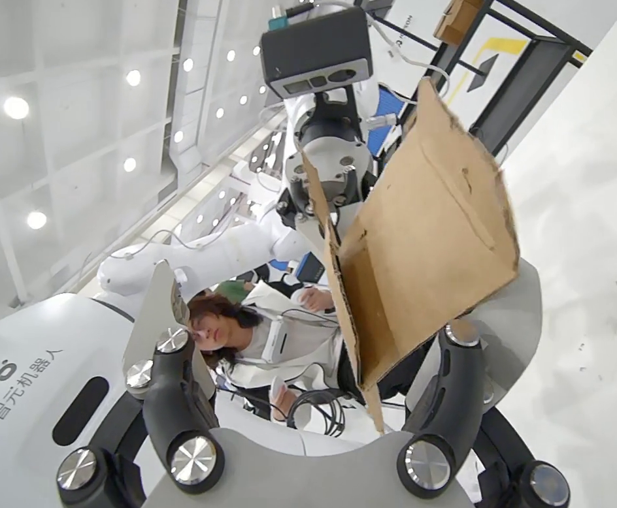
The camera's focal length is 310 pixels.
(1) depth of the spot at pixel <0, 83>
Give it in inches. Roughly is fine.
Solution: 101 in
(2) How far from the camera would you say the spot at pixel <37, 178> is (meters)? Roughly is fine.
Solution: 3.24 m
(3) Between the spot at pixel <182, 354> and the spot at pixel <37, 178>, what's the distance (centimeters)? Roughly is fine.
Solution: 428 cm
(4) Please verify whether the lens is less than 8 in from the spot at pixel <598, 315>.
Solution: No
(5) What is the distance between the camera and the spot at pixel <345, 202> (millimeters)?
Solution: 250 mm
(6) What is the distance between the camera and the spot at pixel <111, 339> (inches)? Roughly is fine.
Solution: 14 in
